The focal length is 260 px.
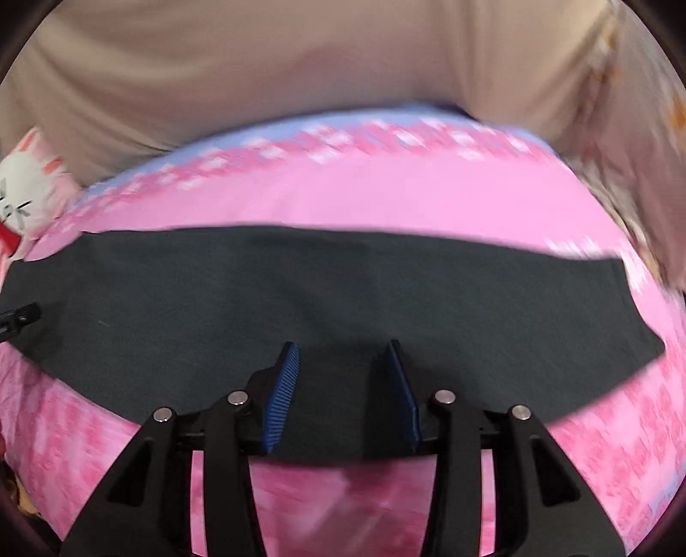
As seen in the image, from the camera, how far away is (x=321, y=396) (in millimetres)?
122

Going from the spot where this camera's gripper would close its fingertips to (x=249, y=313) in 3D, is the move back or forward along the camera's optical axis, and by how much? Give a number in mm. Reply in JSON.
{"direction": "forward", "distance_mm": 29}

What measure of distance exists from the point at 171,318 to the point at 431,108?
1.705ft

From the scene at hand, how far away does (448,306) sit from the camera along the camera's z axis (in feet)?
0.488

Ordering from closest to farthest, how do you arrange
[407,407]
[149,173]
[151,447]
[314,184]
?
[151,447]
[407,407]
[314,184]
[149,173]

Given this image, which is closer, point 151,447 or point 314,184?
point 151,447

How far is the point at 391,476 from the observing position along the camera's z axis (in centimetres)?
9.4

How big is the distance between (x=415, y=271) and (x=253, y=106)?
16.45 inches

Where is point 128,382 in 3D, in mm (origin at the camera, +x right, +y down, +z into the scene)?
(-147, 72, 126)

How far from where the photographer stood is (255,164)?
1.038 ft

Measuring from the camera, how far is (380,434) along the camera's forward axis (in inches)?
4.23

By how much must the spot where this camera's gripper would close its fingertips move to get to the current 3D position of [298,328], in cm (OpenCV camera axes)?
(-2.6, -0.7, 2.0)

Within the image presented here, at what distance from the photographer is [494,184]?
0.242 m

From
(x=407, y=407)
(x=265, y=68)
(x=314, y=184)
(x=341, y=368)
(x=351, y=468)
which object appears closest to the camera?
(x=407, y=407)

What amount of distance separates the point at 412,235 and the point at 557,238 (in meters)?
0.150

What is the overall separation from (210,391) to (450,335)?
13.9cm

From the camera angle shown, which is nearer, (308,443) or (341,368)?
(308,443)

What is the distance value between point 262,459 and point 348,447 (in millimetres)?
44

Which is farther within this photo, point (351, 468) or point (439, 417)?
point (351, 468)

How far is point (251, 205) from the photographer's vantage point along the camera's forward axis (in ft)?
0.805

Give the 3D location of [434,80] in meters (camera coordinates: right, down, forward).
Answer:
(0.161, -0.345, 0.343)

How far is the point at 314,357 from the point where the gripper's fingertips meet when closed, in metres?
0.019

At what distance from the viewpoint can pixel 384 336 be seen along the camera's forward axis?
141 mm

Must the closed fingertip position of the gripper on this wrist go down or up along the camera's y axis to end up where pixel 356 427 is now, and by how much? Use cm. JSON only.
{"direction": "down", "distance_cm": 3.4}

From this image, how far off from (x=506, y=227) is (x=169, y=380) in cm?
28.1

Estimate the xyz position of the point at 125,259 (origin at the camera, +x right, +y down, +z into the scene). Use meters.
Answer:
(-0.229, -0.020, 0.210)

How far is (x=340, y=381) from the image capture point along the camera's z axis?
0.127 m
